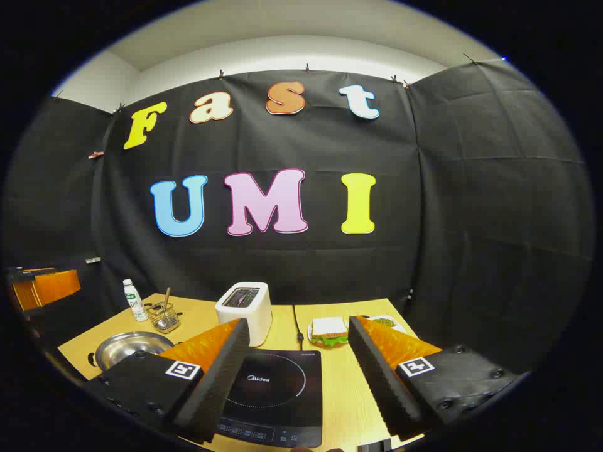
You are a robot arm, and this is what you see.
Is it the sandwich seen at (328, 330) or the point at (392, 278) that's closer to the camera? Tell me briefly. The sandwich seen at (328, 330) is nearer.
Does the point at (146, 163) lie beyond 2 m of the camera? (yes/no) no
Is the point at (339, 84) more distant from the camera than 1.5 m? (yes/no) no
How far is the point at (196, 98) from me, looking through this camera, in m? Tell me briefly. Around 0.791 m.
